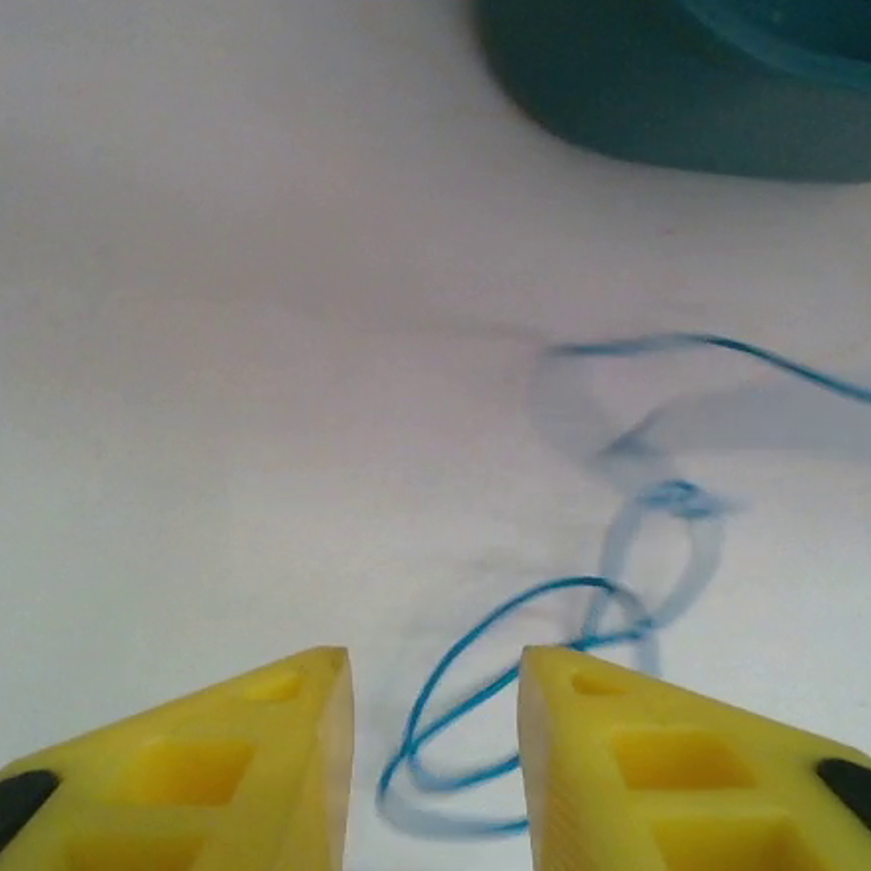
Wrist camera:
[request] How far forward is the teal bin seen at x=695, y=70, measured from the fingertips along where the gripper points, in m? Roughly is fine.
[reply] 0.09m ahead.
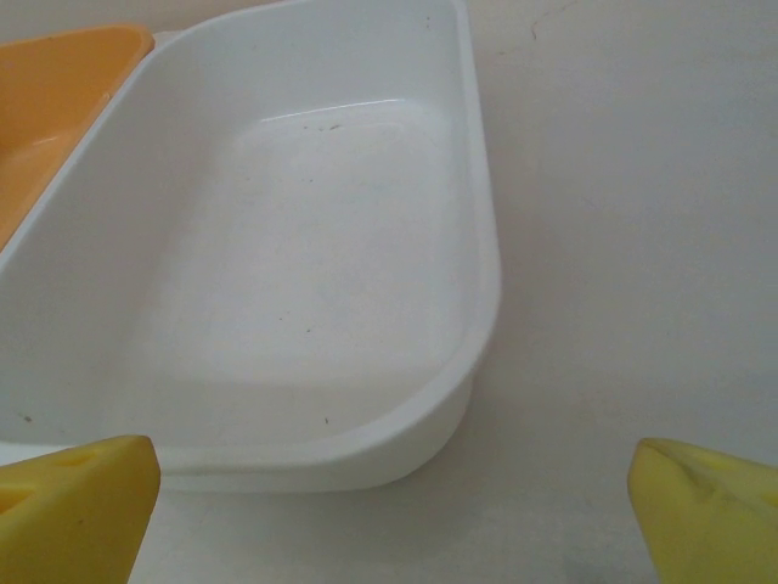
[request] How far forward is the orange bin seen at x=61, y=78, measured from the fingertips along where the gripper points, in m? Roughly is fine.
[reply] 0.26m ahead.
